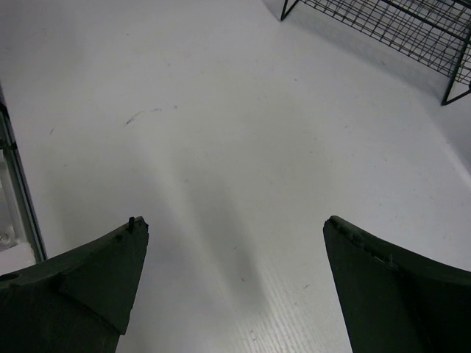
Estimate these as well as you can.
from the fingertips, is the rack at [390, 26] under 20 centimetres away
Reply YES or NO.
NO.

